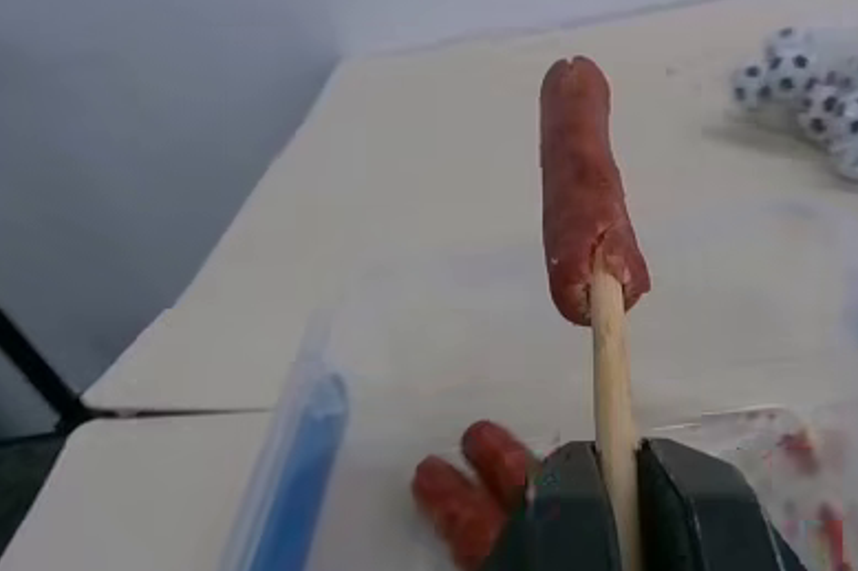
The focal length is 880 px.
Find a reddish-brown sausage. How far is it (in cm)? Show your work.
Location: (581, 190)
Edge pixels: (543, 198), (621, 182)
Size in the image = sqrt((621 - 543)^2 + (198 - 182)^2) = 80 px
Actual size: about 1.3 cm
Distance from the camera = focal length * actual size / size in the image = 880 * 1.3 / 80 = 14.3 cm
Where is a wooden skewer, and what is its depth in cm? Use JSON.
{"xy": [609, 382], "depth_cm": 10.2}
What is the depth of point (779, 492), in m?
0.231
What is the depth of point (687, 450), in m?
0.088
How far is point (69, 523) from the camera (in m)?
0.277
